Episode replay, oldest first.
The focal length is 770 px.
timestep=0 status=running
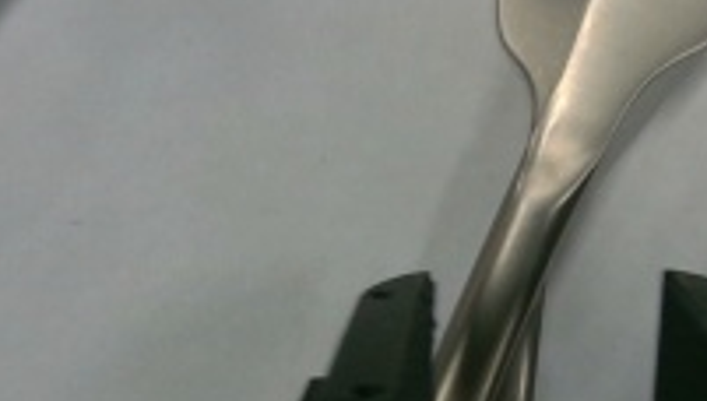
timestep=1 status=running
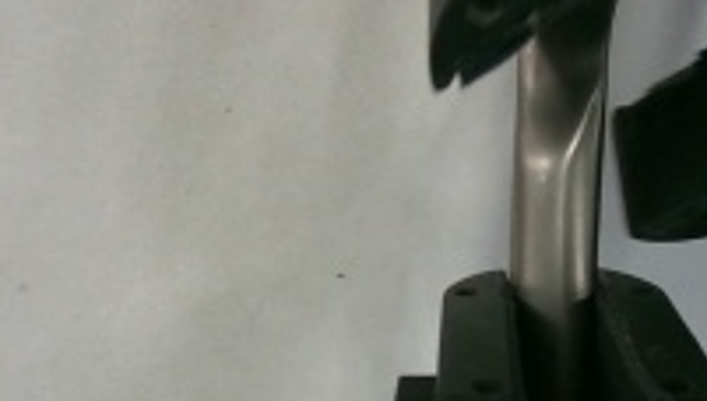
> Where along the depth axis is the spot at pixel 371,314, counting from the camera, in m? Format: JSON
{"result_m": 0.145}
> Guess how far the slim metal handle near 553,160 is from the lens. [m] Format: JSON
{"result_m": 0.092}
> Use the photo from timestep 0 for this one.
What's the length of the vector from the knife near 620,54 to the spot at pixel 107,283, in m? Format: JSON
{"result_m": 0.097}
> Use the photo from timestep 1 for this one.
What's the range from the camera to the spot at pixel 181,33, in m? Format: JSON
{"result_m": 0.149}
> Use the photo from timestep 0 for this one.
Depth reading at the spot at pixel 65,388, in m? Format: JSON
{"result_m": 0.140}
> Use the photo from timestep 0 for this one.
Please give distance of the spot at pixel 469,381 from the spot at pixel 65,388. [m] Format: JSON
{"result_m": 0.071}
